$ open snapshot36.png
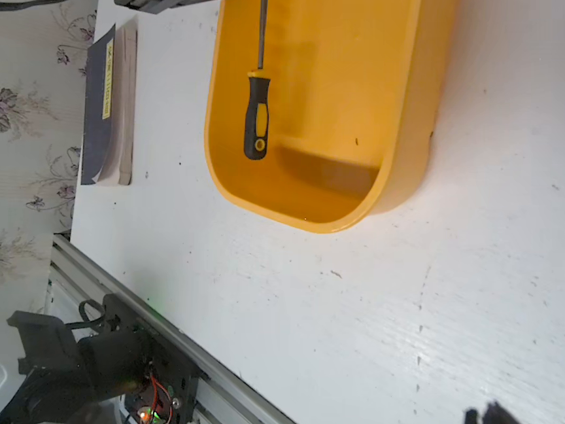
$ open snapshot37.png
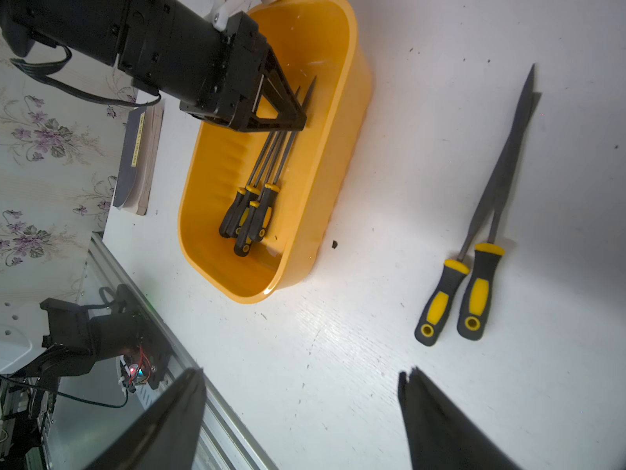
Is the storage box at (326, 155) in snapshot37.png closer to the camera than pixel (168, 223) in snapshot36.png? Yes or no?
Yes
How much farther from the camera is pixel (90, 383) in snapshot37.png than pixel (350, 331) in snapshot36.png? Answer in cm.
20.3 centimeters
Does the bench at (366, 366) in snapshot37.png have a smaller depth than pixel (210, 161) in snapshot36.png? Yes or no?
Yes
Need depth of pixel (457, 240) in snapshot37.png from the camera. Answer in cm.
About 20.1 centimeters
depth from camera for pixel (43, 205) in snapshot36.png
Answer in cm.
About 67.7 centimeters
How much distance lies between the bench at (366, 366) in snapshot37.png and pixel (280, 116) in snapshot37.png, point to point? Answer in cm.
About 22.5 centimeters
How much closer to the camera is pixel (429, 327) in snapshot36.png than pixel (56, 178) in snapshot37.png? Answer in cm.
22.2 centimeters
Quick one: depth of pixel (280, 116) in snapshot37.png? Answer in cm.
About 25.2 centimeters
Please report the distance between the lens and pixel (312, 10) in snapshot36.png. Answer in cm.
About 33.1 centimeters
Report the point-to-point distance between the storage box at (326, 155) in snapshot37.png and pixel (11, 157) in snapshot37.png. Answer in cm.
About 61.5 centimeters
